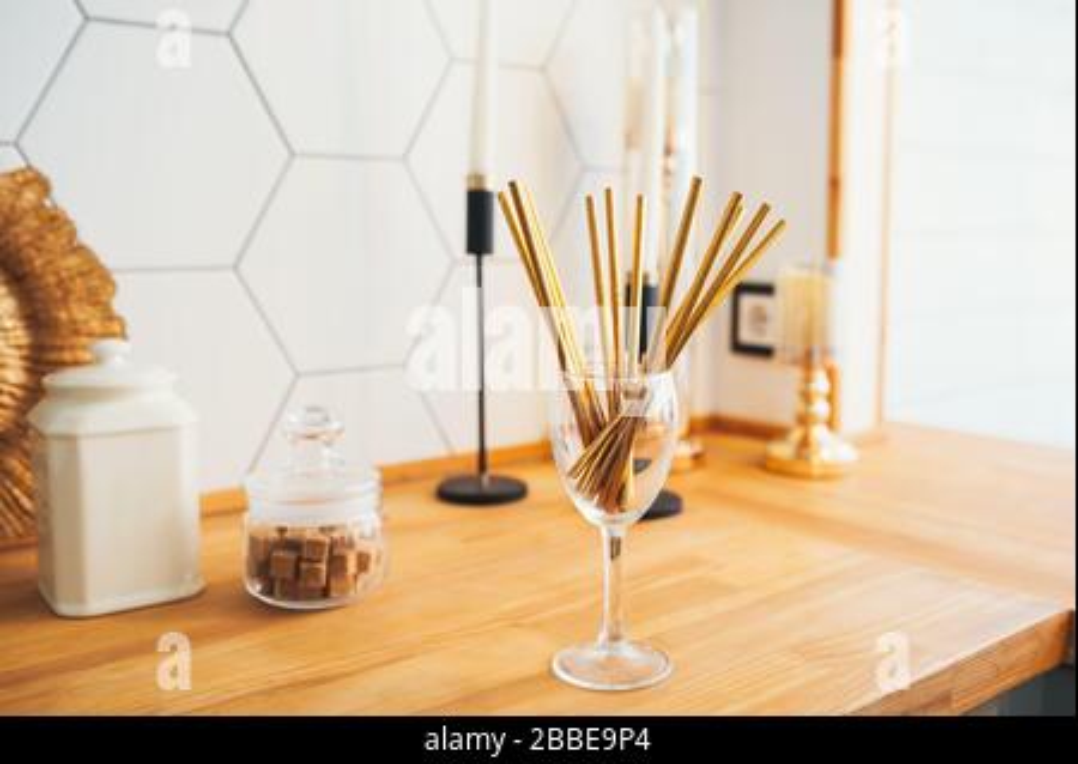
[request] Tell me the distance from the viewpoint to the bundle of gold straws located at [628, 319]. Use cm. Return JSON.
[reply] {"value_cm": 106.6}
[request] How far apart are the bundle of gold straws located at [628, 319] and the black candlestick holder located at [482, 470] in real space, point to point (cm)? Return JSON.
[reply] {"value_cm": 40.8}
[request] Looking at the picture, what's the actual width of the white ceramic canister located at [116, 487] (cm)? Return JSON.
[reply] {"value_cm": 10.6}
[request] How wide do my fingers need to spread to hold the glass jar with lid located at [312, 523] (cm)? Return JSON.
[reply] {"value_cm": 9.0}
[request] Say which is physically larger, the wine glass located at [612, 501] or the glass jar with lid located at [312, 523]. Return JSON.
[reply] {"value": "wine glass"}
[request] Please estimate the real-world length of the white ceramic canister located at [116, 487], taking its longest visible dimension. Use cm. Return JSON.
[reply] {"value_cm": 17.7}
